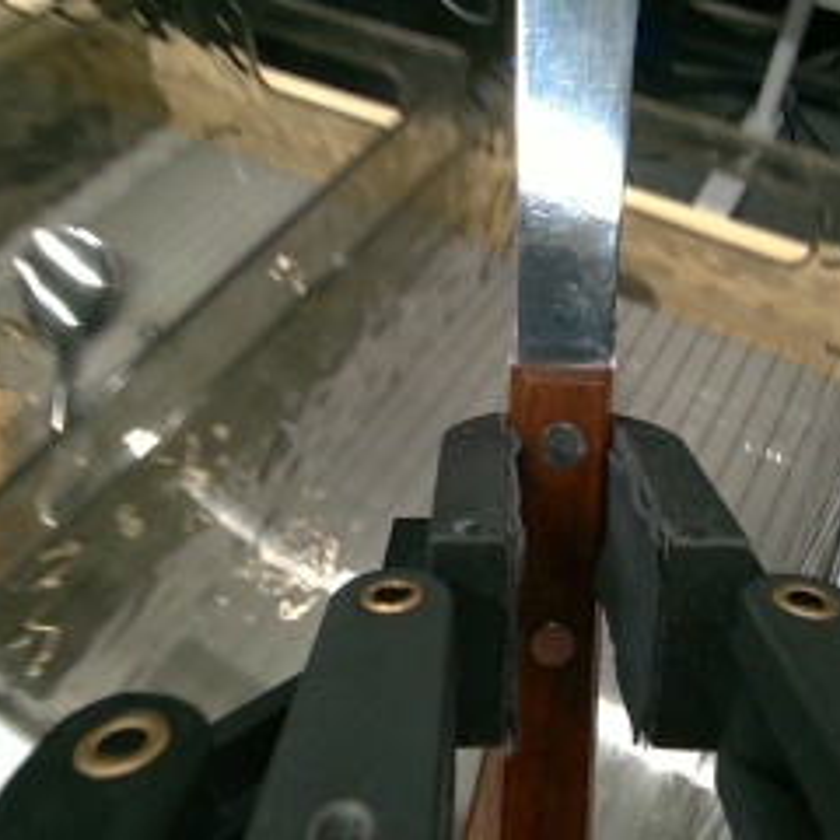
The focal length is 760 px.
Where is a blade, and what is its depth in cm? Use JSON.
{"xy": [568, 222], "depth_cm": 8.4}
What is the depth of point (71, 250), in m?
0.29
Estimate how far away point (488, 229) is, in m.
0.31
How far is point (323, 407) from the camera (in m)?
0.25
